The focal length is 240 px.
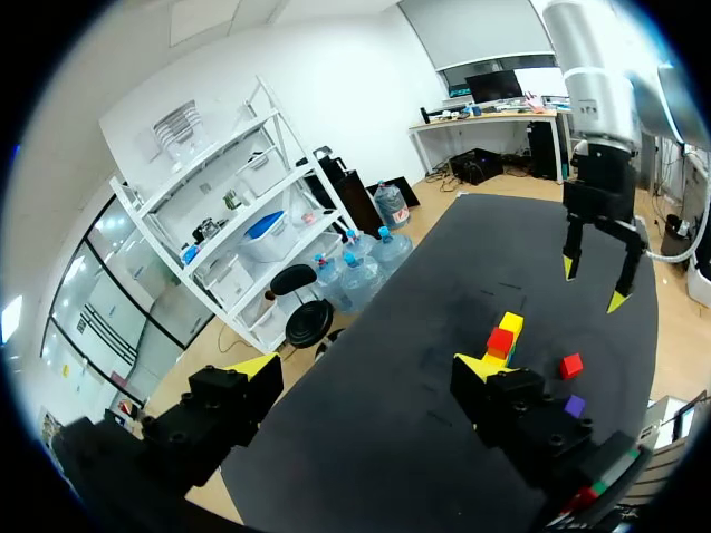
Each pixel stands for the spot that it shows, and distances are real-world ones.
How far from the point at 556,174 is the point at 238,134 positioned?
2.697m

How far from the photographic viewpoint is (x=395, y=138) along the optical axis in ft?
7.666

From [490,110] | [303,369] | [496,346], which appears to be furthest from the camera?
[490,110]

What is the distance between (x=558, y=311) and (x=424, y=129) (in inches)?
112.08

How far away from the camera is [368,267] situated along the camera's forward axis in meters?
1.344

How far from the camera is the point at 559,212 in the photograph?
1.534ft

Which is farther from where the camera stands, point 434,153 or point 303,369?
point 434,153

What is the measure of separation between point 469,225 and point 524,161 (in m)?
2.542

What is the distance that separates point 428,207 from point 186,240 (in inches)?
85.71

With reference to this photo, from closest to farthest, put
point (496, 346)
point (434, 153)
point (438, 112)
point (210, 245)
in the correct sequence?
point (496, 346)
point (210, 245)
point (438, 112)
point (434, 153)

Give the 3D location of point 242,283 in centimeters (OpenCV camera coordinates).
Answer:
(-72.6, 10.8, 138.9)

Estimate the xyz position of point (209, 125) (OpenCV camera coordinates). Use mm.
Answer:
(-1119, -1070, 1285)

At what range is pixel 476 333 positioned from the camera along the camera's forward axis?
38.7cm

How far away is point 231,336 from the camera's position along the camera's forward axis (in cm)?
221.2

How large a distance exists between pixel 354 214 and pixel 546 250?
165.8 centimetres

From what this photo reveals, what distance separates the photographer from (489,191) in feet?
6.412

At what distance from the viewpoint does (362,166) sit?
2.233 metres

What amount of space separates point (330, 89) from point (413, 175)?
1413mm

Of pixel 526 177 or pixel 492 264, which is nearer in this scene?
pixel 492 264

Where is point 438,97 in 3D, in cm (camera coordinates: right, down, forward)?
(107.9, -229.0, 241.7)

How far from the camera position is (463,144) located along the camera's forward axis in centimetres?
267.5

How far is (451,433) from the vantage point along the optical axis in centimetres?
27.6

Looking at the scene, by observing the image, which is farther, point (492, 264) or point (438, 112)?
point (438, 112)
